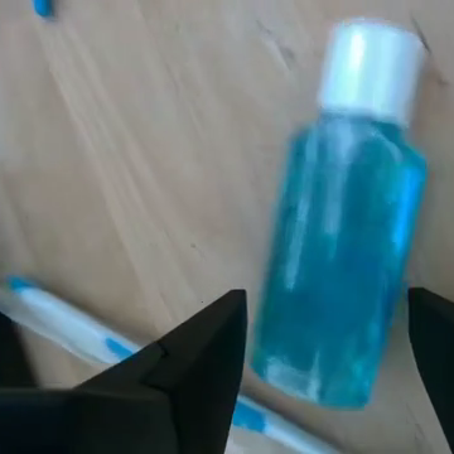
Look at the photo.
Calling sorted(objects, key=lambda o: o.y) on pixel coordinates with y pointing down, which is last, the white cap at (x=377, y=52) or the small blue bottle at (x=355, y=178)?
a: the small blue bottle
b: the white cap
a
Would shoving the small blue bottle at (x=355, y=178) rightward bring it closer to the middle of the picture?
a: yes
b: no
b
